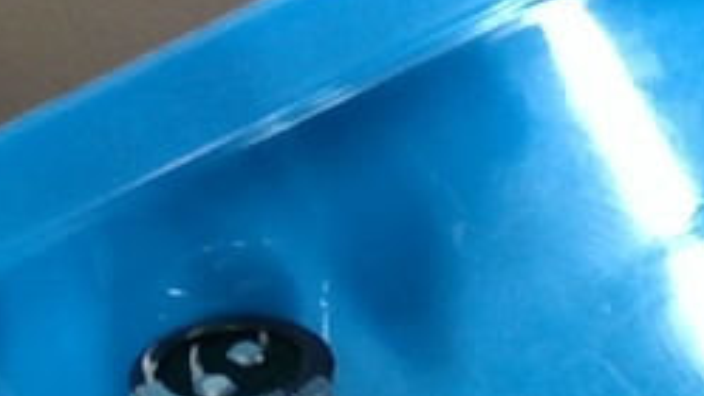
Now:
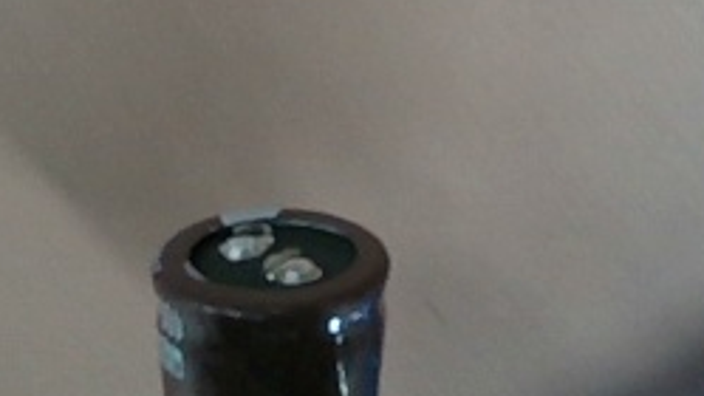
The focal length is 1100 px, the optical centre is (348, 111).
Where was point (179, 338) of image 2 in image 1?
moved
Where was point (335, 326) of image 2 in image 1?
moved
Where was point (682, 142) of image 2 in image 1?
out of view
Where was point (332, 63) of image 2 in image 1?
out of view
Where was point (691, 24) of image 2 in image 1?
out of view
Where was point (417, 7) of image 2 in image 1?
out of view
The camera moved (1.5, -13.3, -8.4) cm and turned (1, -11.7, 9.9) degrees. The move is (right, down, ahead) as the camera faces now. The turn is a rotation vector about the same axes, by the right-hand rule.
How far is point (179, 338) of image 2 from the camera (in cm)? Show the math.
Match in image 1: it moved, so can't triangulate
Depth: about 12.7 cm
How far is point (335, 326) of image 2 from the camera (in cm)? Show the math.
Match in image 1: it moved, so can't triangulate
Depth: about 12.4 cm
